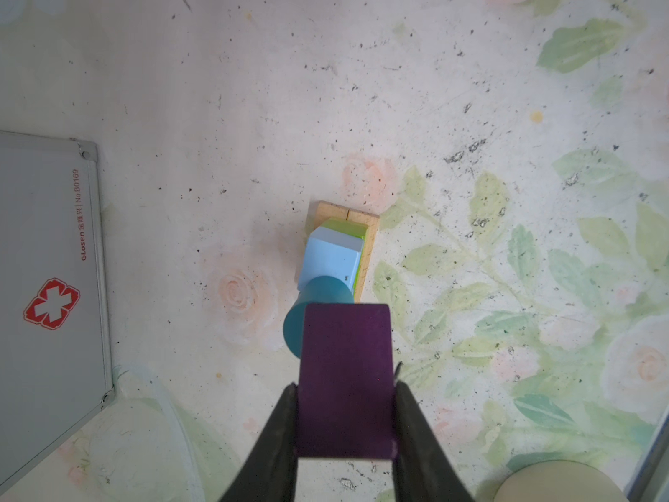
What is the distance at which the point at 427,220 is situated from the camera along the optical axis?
0.224m

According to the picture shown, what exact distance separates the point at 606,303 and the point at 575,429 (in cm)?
11.2

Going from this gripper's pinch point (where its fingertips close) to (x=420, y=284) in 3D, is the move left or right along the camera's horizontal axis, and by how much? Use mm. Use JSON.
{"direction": "right", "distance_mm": 70}

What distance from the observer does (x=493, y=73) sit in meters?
0.193

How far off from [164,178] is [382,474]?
0.336 m

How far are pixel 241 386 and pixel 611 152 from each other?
0.363 m

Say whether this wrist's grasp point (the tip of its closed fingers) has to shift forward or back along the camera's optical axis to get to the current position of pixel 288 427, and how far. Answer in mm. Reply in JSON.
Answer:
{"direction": "back", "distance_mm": 17}

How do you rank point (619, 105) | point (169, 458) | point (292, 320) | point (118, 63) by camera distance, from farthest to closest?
point (169, 458), point (118, 63), point (619, 105), point (292, 320)

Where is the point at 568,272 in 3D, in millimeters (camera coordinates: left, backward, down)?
(-186, -216, 15)

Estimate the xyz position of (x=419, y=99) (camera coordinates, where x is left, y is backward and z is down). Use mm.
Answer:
(-63, -205, -106)

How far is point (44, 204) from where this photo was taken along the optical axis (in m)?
0.224

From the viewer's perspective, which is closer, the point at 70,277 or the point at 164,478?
the point at 70,277

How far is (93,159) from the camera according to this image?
0.254m

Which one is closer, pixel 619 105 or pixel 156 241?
pixel 619 105

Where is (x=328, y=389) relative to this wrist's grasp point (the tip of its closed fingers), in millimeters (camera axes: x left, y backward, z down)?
(5, 8, -9)

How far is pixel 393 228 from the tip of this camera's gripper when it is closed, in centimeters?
15.6

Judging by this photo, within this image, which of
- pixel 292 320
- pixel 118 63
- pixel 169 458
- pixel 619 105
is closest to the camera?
pixel 292 320

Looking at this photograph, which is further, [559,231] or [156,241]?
[156,241]

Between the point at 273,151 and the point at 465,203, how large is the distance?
0.159m

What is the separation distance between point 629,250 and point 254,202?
0.979 feet

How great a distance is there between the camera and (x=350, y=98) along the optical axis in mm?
213

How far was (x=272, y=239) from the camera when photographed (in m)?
0.249

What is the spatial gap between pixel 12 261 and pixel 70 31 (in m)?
0.179

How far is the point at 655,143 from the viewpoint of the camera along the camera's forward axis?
0.187 metres

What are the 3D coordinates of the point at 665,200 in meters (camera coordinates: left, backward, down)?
(-0.241, -0.194, -0.034)

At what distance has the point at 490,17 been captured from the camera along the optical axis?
186 millimetres

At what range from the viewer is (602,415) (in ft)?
0.780
